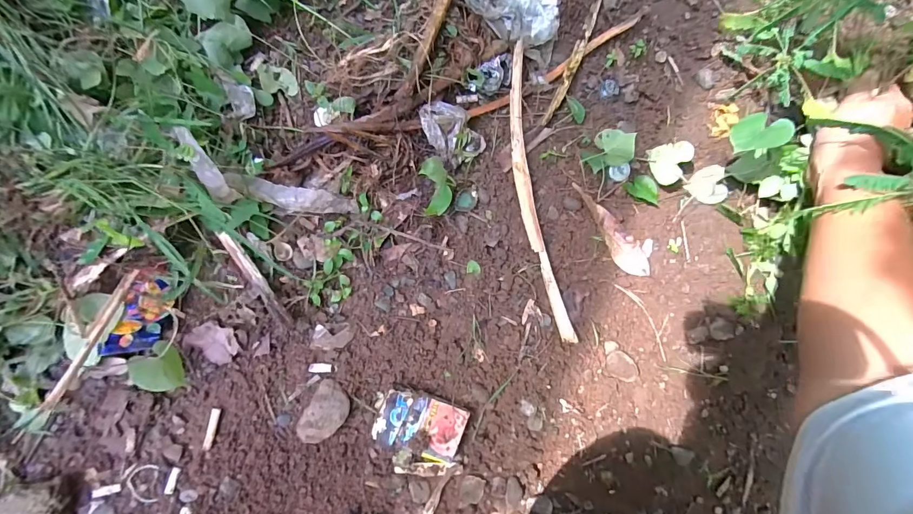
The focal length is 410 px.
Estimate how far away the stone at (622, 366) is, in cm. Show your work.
Endpoints: (604, 366), (637, 366)
Actual size: about 3.7 cm
Apparent size = 637 - 604 = 33 px
Distance = focal length * actual size / apparent size = 410 * 3.7 / 33 = 46.0 cm
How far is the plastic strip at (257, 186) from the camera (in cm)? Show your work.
Endpoints: (173, 133), (356, 212)
Actual size: about 20.1 cm
Apparent size = sqrt((356 - 173)^2 + (212 - 133)^2) = 199 px
Distance = focal length * actual size / apparent size = 410 * 20.1 / 199 = 41.4 cm
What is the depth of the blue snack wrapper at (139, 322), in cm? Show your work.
Endpoints: (162, 278), (118, 355)
Actual size: about 8.6 cm
Apparent size = sqrt((162 - 118)^2 + (355 - 278)^2) = 89 px
Distance = focal length * actual size / apparent size = 410 * 8.6 / 89 = 39.6 cm
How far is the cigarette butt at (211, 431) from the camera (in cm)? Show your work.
Endpoints: (217, 407), (206, 451)
Actual size: about 4.6 cm
Apparent size = sqrt((217 - 206)^2 + (451 - 407)^2) = 45 px
Distance = focal length * actual size / apparent size = 410 * 4.6 / 45 = 41.9 cm
